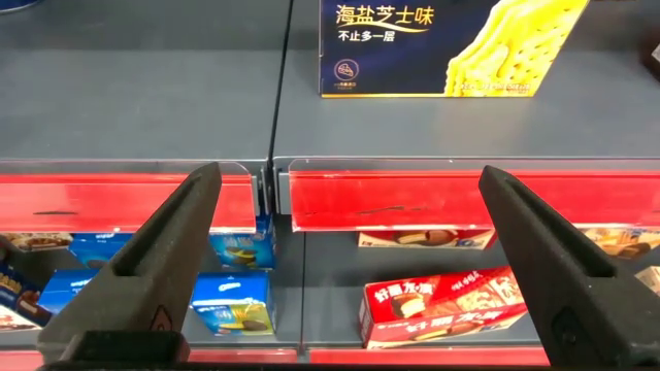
From where the picture was taken, point 449,87 is about two hundred fifty-two millimetres away.
From the camera's viewpoint, the closer of point 459,47 and point 335,308 is point 459,47.
The z-distance from the camera to point 434,42 is two hundred twenty-six millimetres.
In terms of distance to the camera, between point 386,235 and point 641,80 the larger belongs to point 386,235.
From the viewpoint of this photo, point 48,56 is two hundred ninety-four millimetres away.
Measured point to point, point 386,235 and point 449,87 are three hundred eighty-four millimetres apart.
Straight-line distance, point 335,308 to point 459,47: four hundred seventy-one millimetres.
